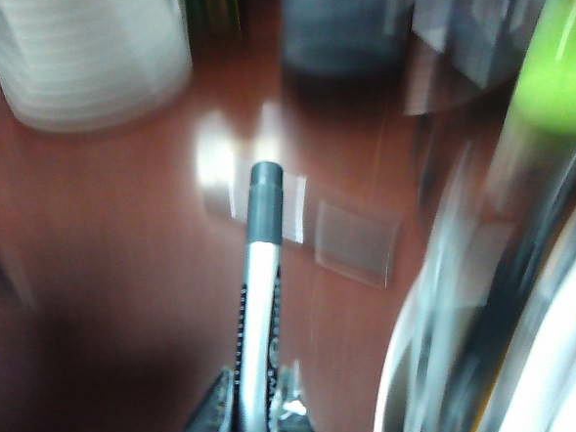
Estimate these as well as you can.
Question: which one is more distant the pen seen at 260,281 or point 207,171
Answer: Point 207,171.

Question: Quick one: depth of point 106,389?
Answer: 0.223 meters.

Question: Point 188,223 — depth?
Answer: 0.280 meters.

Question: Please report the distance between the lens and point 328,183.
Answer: 0.289 meters.

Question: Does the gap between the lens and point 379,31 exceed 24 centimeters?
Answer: Yes.

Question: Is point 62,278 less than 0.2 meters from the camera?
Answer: No.

